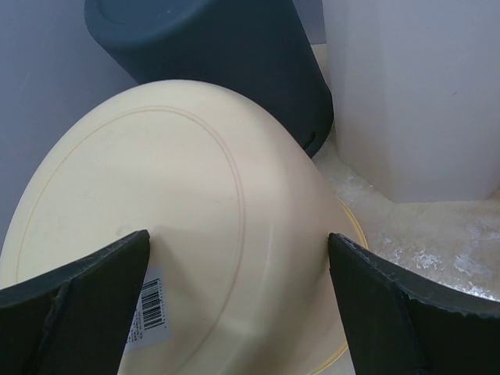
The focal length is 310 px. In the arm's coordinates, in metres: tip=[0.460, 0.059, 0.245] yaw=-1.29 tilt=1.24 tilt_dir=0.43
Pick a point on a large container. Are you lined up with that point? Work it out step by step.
Large container: pixel (416, 64)
Where the gripper would land if lowered vertically: (238, 240)
Offset right in the picture ≈ 0.096 m
Offset up in the picture ≈ 0.096 m
Picture right, in the arm's axes = (cos(yaw), sin(yaw)) = (cos(-1.29), sin(-1.29)) = (0.277, -0.961)
Picture up, in the arm's axes = (-sin(yaw), cos(yaw)) = (0.961, 0.277)
Move = offset right · picture right + offset up · picture up = 0.096 · (0.277, -0.961) + 0.096 · (0.961, 0.277) = (0.119, -0.066) m
Goal = tip + move = (0.460, 0.059) + (0.119, -0.066) = (0.579, -0.007) m
Distance to move = √(0.119² + (-0.066)²) = 0.136 m
Lined up (within 0.02 m)? 0.136 ≥ 0.02, so no
